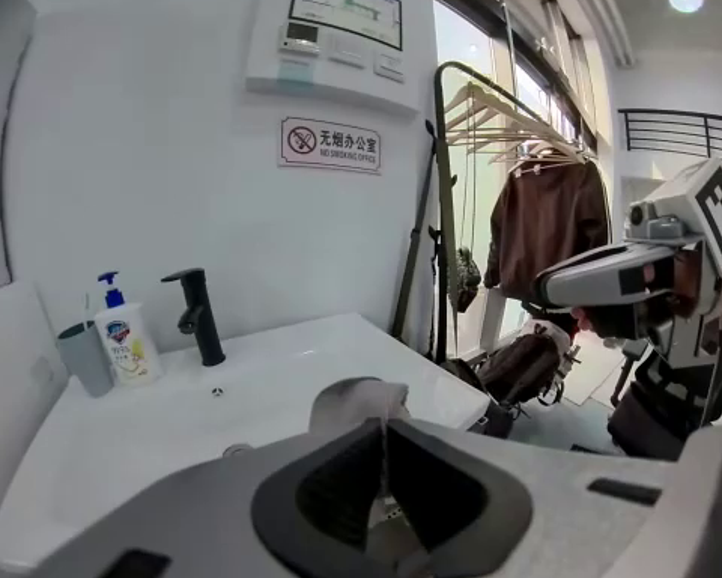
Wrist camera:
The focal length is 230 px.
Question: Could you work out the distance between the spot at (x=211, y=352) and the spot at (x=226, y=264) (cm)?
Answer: 19

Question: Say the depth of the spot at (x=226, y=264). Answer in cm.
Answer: 46

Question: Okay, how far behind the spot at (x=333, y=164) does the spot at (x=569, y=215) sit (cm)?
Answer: 21

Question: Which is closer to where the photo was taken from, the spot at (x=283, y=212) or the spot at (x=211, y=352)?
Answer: spot at (x=211, y=352)

